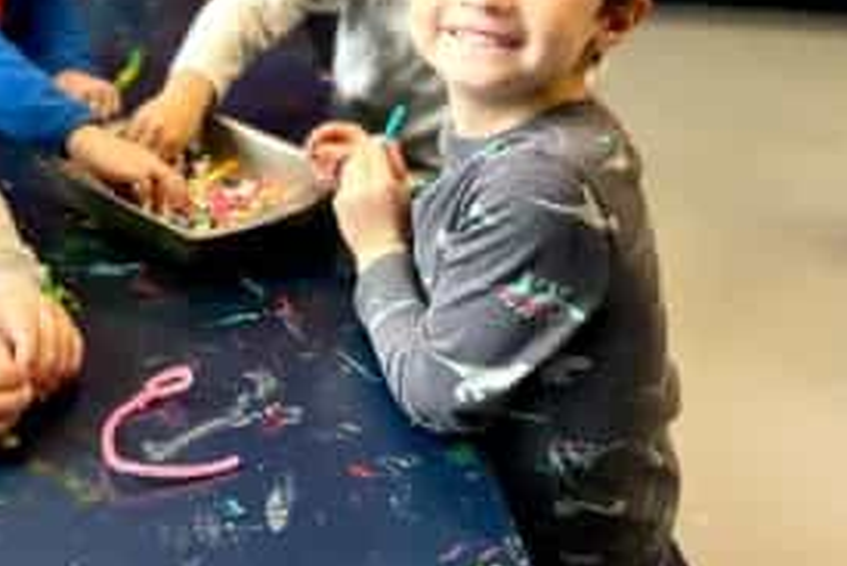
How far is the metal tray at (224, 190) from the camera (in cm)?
127.2
